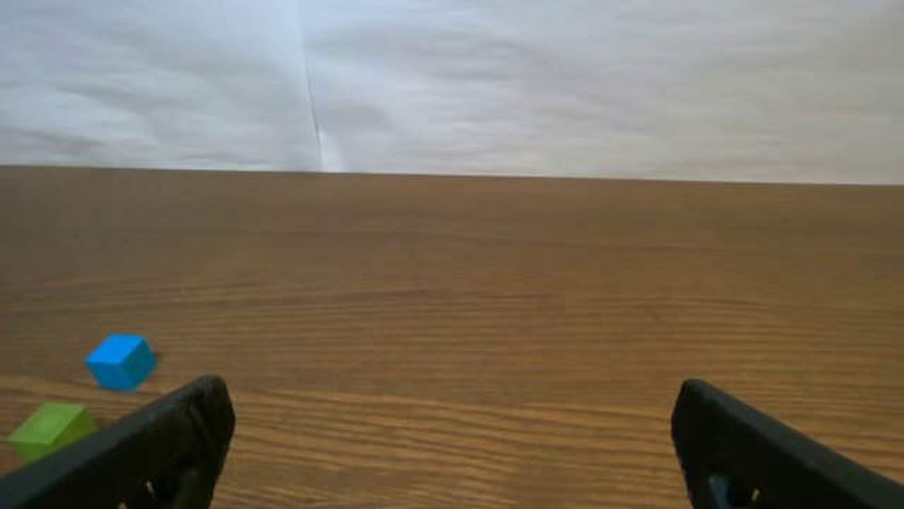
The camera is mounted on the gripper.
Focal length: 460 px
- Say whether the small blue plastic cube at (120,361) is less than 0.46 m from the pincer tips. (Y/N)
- Y.
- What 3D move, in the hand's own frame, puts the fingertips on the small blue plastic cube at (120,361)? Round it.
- The fingertips will meet the small blue plastic cube at (120,361) after a gripper-frame move of 0.23 m left, 0.13 m down and 0.16 m forward.
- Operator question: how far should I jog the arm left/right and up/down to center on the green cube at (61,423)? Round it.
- In its own frame, the gripper should go toward the green cube at (61,423) by 0.23 m left and 0.13 m down.
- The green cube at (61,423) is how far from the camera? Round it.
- The range from the camera to the green cube at (61,423) is 0.26 m.
